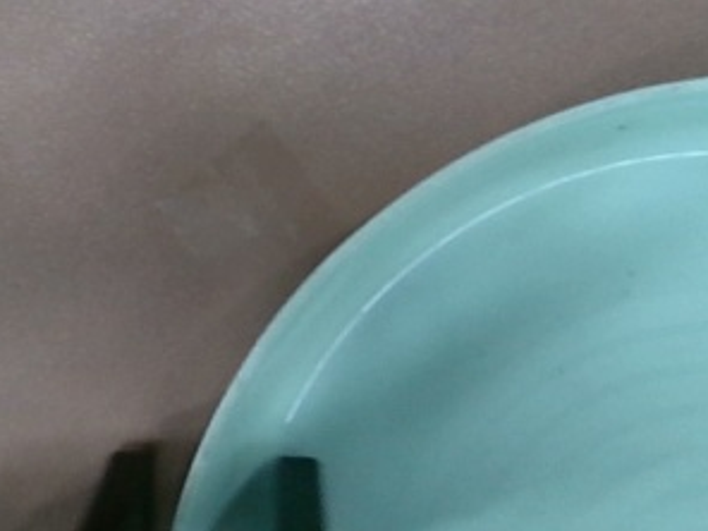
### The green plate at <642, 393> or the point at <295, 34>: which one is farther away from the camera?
green plate at <642, 393>

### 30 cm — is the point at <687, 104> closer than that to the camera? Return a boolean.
True

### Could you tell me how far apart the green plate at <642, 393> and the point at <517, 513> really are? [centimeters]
2.9

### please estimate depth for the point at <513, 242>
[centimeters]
15.5

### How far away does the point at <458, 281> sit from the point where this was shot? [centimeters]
15.5

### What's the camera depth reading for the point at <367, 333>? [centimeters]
15.6

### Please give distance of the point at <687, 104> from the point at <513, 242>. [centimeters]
3.4

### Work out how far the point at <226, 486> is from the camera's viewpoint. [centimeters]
15.0

